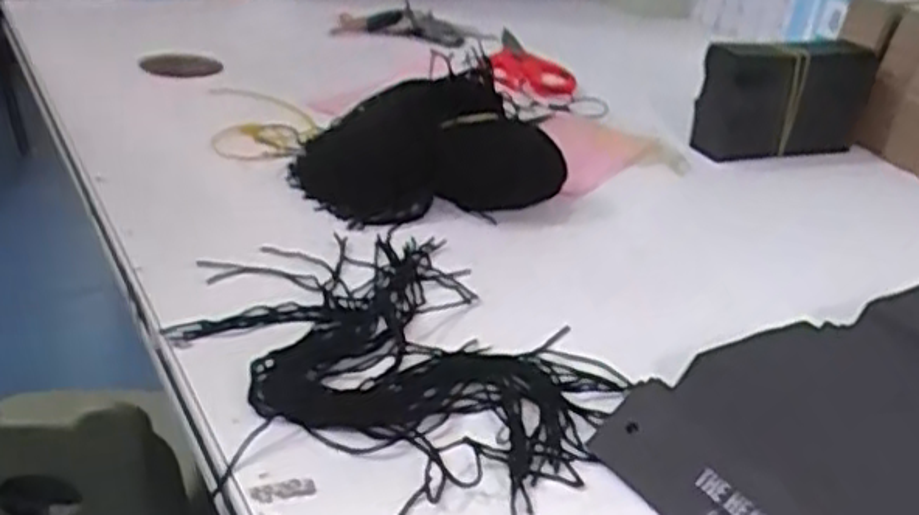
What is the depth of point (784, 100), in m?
0.595
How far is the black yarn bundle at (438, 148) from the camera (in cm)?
48.7
